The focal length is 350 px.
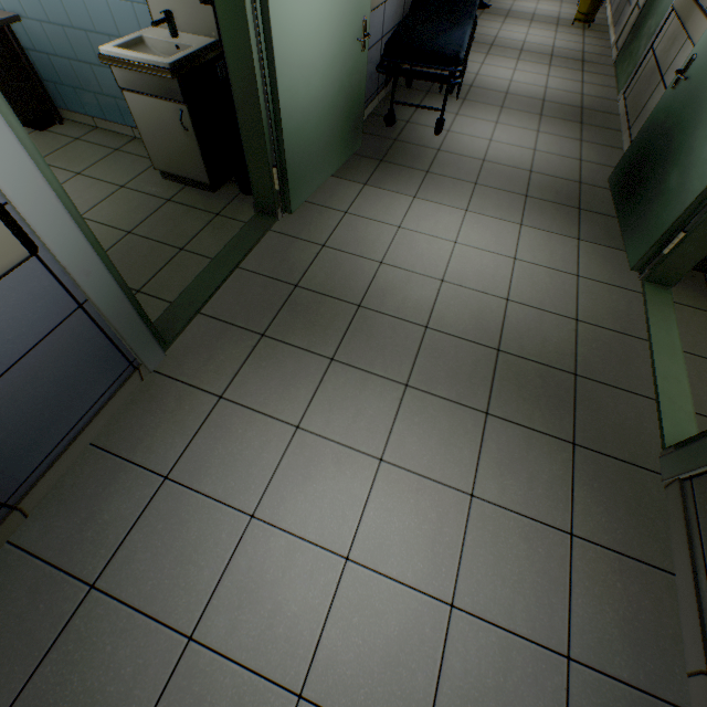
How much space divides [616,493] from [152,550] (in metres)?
2.35

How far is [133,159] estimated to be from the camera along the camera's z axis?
350cm

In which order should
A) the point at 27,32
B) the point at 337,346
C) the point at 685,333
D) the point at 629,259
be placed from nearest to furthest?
the point at 337,346 → the point at 685,333 → the point at 629,259 → the point at 27,32

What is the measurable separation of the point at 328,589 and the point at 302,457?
614 mm

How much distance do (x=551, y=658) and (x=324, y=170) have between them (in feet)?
12.0

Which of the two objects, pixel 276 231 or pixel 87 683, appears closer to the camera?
pixel 87 683

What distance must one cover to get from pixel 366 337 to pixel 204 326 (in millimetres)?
1088

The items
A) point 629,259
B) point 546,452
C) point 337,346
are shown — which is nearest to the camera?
point 546,452

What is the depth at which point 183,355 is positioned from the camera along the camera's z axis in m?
2.24

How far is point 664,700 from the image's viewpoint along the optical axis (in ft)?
4.67

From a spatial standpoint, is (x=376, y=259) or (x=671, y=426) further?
(x=376, y=259)

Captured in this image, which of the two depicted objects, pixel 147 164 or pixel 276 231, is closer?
pixel 276 231

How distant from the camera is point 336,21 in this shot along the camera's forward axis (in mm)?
2584

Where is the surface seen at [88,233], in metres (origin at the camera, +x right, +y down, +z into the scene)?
(-1.15, -0.52, 1.54)

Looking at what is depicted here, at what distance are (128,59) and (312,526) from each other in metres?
3.29

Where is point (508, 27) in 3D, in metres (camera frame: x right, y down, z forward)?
(2.96, -6.23, 6.75)

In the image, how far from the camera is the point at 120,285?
178cm

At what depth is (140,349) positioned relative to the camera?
6.60 feet

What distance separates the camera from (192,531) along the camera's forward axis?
5.53ft

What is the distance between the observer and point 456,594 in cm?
159

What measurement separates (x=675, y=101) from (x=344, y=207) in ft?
9.13

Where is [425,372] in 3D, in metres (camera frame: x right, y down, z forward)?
(0.46, 0.12, 2.25)

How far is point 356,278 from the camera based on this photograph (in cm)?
270
